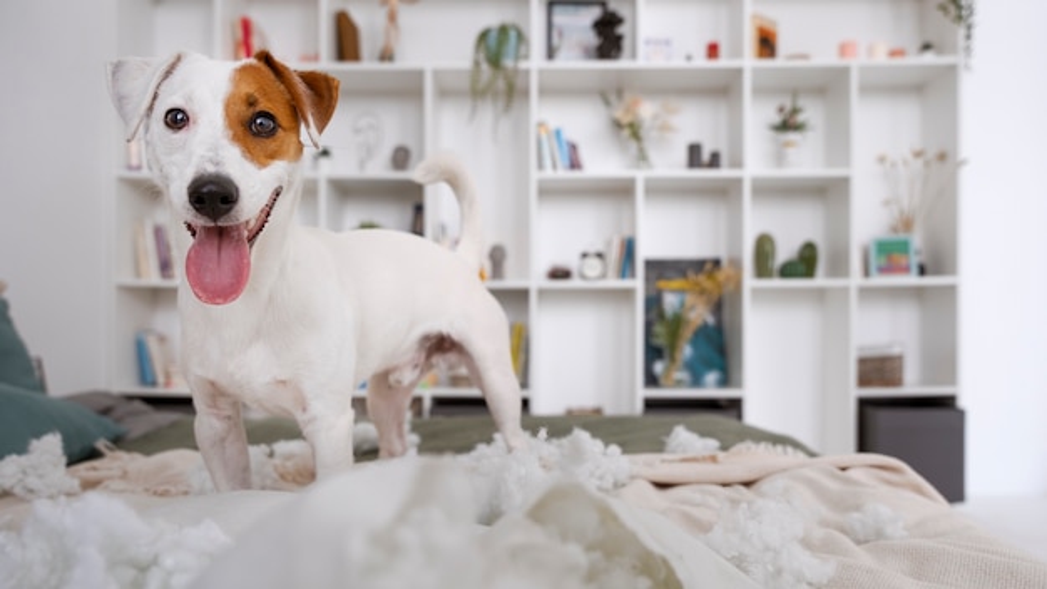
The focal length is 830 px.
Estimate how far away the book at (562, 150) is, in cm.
334.4
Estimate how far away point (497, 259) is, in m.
3.38
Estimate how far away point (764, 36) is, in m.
3.37
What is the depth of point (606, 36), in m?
3.35
